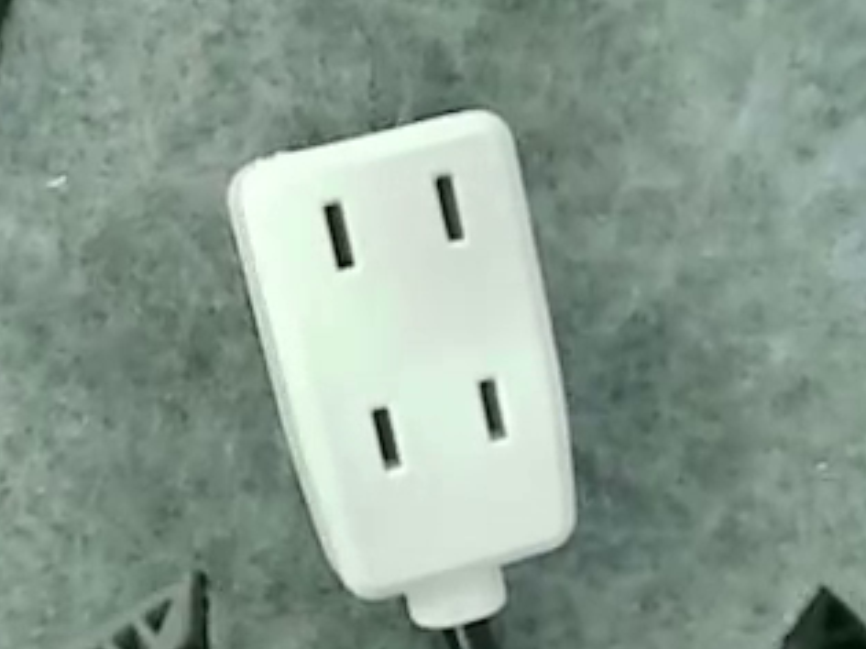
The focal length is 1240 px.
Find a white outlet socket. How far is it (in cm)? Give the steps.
Pixel: (413, 358)
Edges: (362, 137), (472, 619)
Apparent span = √((472 - 362)² + (619 - 137)²) = 494 px
Actual span ≈ 5.6 cm
Depth = focal length × actual span / apparent span = 1240 × 5.6 / 494 = 14.1 cm
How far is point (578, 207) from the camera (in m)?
0.155
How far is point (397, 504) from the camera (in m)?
0.132
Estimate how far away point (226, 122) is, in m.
0.149
